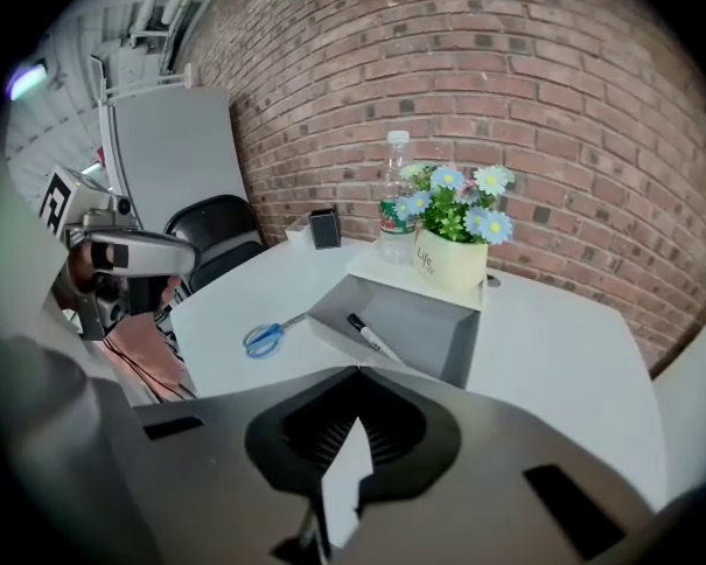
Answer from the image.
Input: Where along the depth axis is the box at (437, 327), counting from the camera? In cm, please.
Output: about 27.6 cm
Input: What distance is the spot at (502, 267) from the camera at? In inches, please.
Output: about 16.1 in
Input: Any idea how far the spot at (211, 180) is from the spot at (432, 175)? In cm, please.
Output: about 88.2 cm
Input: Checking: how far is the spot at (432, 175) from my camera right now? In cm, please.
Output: about 16.7 cm
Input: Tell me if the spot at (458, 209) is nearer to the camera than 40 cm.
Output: yes
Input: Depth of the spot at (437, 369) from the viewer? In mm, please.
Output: about 221 mm
